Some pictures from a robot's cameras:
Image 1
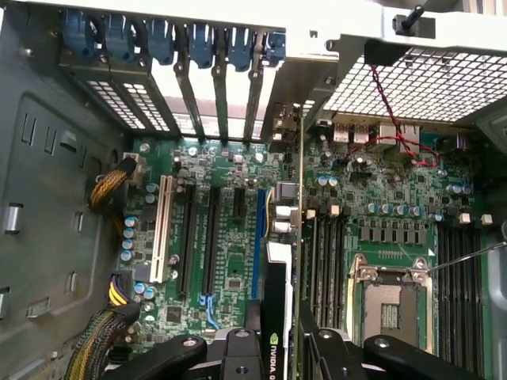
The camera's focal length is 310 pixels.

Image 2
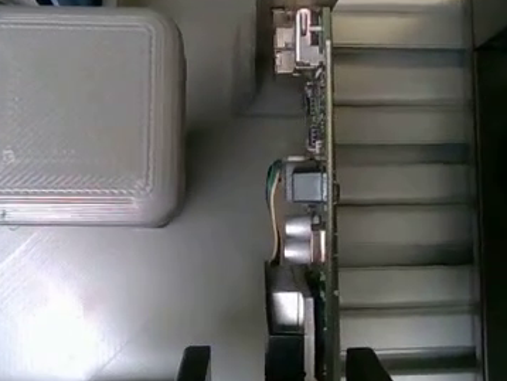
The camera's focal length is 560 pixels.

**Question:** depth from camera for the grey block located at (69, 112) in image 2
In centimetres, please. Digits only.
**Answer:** 6.8

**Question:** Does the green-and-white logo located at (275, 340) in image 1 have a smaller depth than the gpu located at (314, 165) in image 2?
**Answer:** Yes.

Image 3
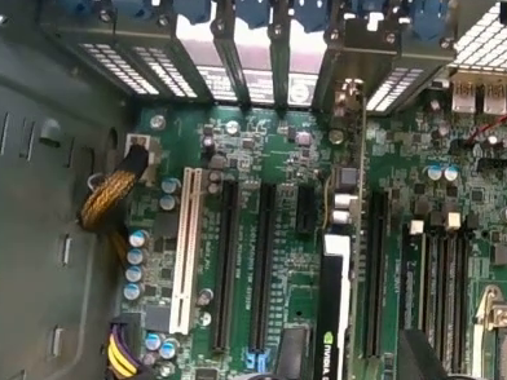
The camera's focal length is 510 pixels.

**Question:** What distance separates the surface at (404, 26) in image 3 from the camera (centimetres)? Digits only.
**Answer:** 17.6

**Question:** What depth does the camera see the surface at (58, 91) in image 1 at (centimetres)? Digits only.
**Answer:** 16.7

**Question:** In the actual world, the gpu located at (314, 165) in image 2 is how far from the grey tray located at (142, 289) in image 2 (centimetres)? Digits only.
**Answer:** 9.8

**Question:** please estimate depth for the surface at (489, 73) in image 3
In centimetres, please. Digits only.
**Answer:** 24.7

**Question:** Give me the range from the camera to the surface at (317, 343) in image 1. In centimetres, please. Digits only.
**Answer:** 9.2

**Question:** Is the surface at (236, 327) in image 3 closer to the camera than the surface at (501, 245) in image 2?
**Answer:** No.

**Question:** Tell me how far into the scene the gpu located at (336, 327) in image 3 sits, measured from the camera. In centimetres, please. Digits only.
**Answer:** 20.6

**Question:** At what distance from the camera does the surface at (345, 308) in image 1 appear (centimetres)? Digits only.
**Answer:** 26.3

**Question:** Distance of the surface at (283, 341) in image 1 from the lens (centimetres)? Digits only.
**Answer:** 11.5

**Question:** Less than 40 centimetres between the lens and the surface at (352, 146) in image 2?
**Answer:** Yes.

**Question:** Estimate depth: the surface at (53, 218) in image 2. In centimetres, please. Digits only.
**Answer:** 6.9

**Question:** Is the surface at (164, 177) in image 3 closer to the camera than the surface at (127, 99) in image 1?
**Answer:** No.

